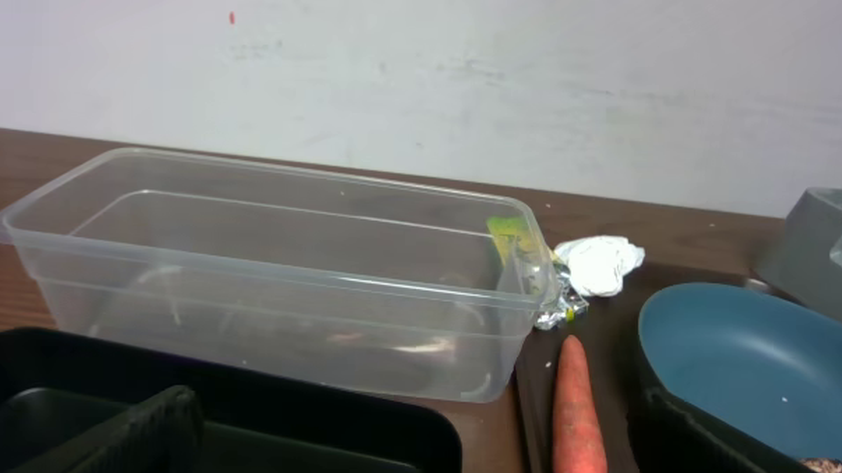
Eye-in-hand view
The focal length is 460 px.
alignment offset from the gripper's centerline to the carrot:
right: 3.5 in / down: 5.4 in
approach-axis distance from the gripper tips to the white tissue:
12.6 in
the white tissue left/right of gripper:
right
